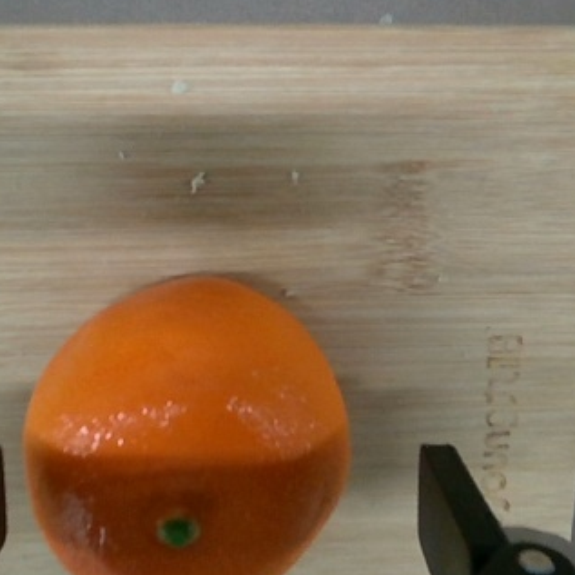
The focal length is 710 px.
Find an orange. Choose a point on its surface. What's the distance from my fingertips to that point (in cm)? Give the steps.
Where the fingertips would meet: pixel (213, 460), depth ≈ 16.4 cm
Orange: pixel (185, 439), depth ≈ 13.9 cm
Ahead = object depth - fingertip depth = 13.9 - 16.4 = -2.5 cm
Right of the fingertips ≈ -0.4 cm
Down from the fingertips ≈ -1.4 cm
Total distance = √(ahead² + right² + down²) = √((-2.5)² + (-0.4)² + (-1.4)²) = 2.9 cm
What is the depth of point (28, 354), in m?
0.191
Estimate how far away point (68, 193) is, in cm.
18.2
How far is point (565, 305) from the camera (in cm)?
19.5
